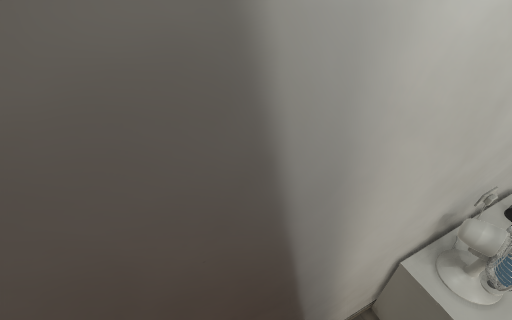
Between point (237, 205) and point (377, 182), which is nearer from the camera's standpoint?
point (237, 205)

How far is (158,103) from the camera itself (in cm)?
19.2

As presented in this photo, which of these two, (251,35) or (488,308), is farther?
(488,308)

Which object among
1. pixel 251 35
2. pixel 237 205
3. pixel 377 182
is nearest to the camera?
pixel 251 35

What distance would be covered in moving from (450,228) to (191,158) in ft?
4.496

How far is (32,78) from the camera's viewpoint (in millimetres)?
150

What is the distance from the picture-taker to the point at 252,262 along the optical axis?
44.1 cm

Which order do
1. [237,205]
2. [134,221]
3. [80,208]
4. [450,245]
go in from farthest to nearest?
[450,245]
[237,205]
[134,221]
[80,208]

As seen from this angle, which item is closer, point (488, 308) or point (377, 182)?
point (377, 182)

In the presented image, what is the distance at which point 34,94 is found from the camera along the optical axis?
155 mm

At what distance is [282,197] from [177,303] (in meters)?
0.290

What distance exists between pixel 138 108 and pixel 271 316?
782 mm

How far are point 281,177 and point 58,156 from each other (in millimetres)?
245

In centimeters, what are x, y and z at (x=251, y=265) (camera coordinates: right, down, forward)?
(-0.9, 21.3, 44.7)

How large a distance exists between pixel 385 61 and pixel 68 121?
1.093ft

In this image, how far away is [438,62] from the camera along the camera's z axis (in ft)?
1.025

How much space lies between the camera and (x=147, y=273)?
325mm

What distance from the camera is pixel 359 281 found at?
951 mm

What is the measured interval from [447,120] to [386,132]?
0.167 meters

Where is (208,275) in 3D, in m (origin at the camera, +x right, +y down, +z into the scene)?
(-0.086, 0.209, 0.401)

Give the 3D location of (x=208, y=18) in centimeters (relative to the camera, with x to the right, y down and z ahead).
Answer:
(-3.7, -10.9, 17.1)

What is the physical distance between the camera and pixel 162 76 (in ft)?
0.595

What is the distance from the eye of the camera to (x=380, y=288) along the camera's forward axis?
129.8 centimetres
